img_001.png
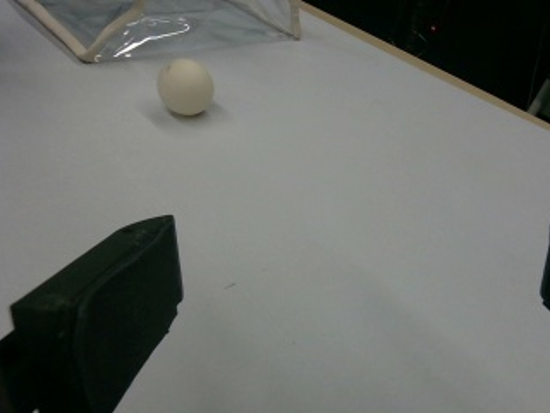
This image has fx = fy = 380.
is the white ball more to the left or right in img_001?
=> left
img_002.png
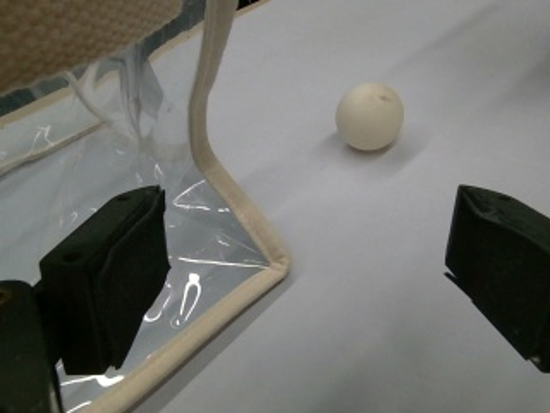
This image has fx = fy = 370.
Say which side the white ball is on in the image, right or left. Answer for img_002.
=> right
